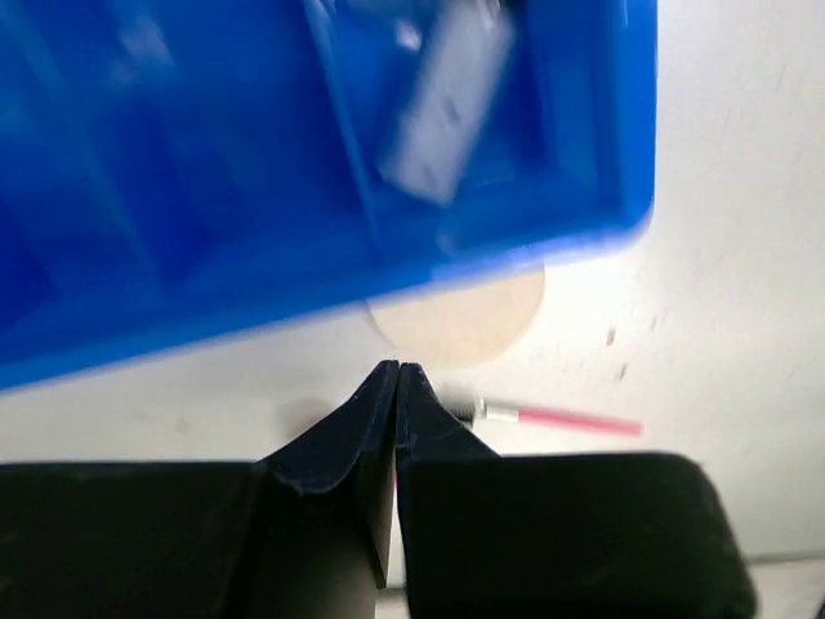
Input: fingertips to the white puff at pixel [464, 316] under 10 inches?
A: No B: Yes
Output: B: Yes
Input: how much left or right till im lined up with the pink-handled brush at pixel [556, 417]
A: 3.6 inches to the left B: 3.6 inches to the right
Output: B: 3.6 inches to the right
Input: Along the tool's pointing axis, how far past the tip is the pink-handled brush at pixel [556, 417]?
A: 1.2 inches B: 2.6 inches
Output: B: 2.6 inches
